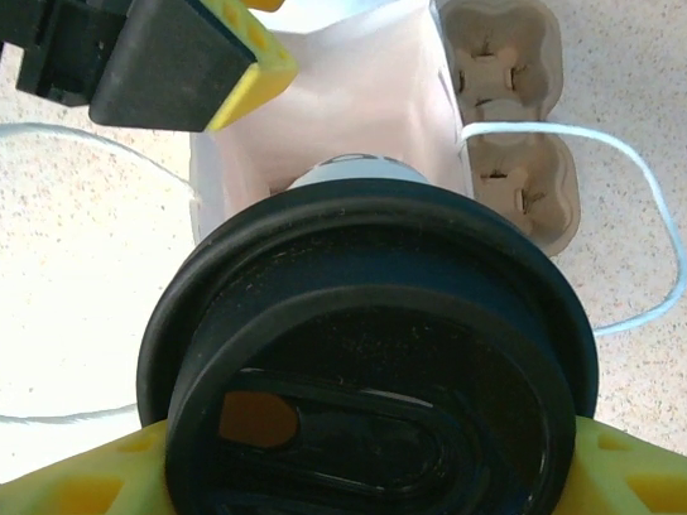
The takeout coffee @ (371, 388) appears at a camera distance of 8.0 cm.
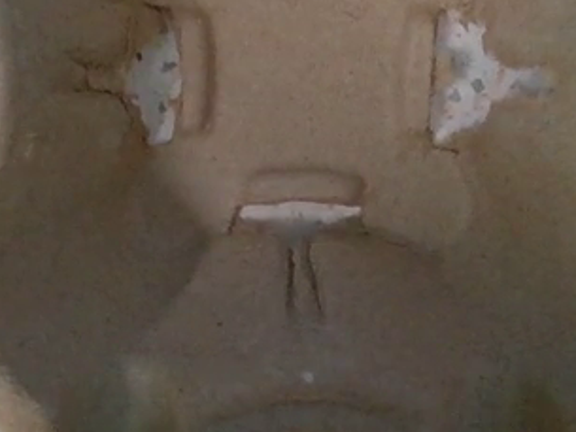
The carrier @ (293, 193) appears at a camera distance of 12.6 cm.
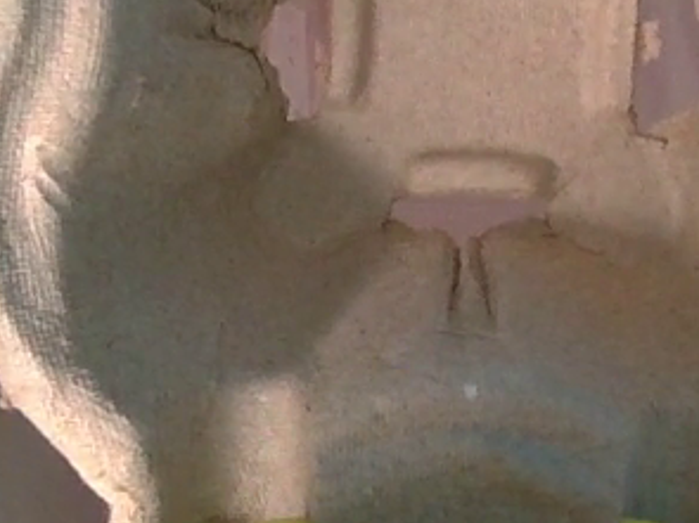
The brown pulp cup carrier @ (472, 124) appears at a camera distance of 11.8 cm.
